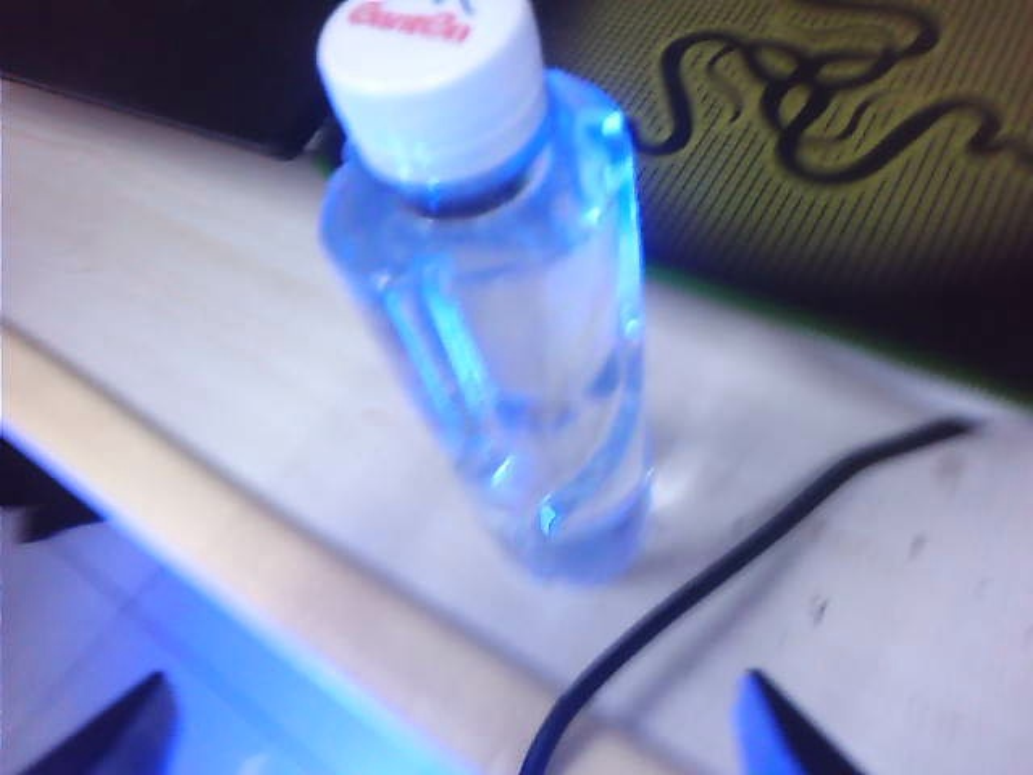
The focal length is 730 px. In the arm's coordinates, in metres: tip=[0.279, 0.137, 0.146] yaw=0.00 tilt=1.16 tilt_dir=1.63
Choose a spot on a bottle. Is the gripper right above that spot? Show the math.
Bottle: at (502, 323)
Spot straight below the gripper: below the picture
Error right in the picture ≈ 0.004 m
Error up in the picture ≈ 0.055 m
Picture right, in the arm's axes = (cos(yaw), sin(yaw)) = (cos(0.00), sin(0.00)) = (1.000, 0.000)
Picture up, in the arm's axes = (-sin(yaw), cos(yaw)) = (0.000, 1.000)
Move = error right · picture right + error up · picture up = 0.004 · (1.000, 0.000) + 0.055 · (0.000, 1.000) = (0.004, 0.055) m
Target = tip + move = (0.279, 0.137) + (0.004, 0.055) = (0.283, 0.192) m
Length of the move = √(0.004² + 0.055²) = 0.055 m
Lined up (within 0.02 m)? 0.055 ≥ 0.02, so no
